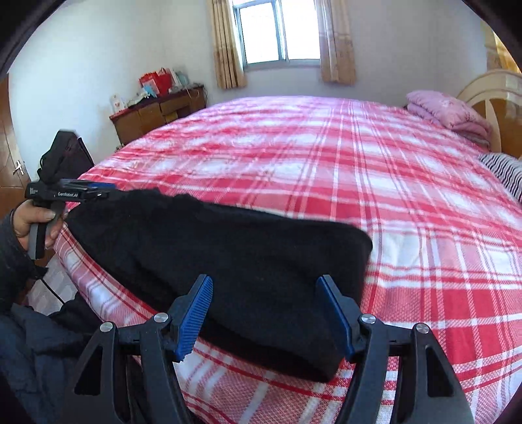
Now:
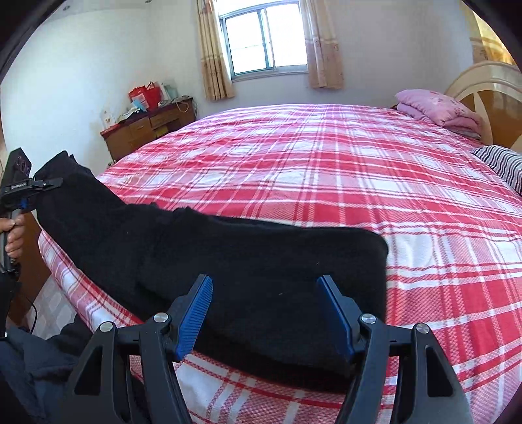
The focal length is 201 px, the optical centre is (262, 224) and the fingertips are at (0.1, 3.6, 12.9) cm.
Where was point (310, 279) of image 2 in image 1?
[299, 271]
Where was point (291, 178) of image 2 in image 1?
[289, 170]
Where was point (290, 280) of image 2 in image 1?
[281, 270]
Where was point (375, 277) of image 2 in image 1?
[355, 272]
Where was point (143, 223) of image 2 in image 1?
[144, 207]
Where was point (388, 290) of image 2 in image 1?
[367, 285]
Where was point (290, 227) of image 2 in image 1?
[281, 218]
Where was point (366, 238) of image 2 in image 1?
[352, 233]
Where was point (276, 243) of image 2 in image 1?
[264, 231]
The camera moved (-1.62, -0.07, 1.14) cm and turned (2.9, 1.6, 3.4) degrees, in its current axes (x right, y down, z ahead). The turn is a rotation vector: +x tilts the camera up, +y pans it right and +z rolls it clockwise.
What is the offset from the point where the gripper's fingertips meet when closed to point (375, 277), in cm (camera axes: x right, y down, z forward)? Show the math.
Same point in image 1: (355, 272)
Lens distortion: too large to triangulate
Depth by eye: about 13.7 cm
Right of the camera: about 8.9 cm
Down from the camera: about 4.2 cm
From the fingertips = (right, down, depth) - fingertips = (8.9, 4.2, 13.7) - (0.1, 3.6, 12.9) = (8.8, 0.6, 0.8) cm
Between the fingers? no
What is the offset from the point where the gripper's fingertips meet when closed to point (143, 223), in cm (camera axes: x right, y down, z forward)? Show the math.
Same point in image 1: (144, 207)
Lens distortion: too large to triangulate
Depth by eye: about 27.1 cm
Right of the camera: about -18.5 cm
Down from the camera: about -0.2 cm
From the fingertips = (right, down, depth) - fingertips = (-18.5, -0.2, 27.1) - (0.1, 3.6, 12.9) = (-18.6, -3.8, 14.2) cm
Between the fingers? no
